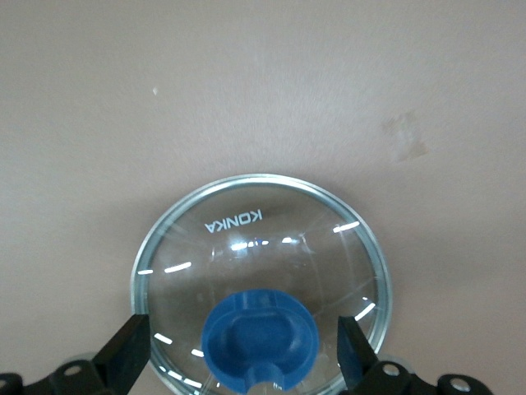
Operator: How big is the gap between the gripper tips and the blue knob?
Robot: 1.2 centimetres
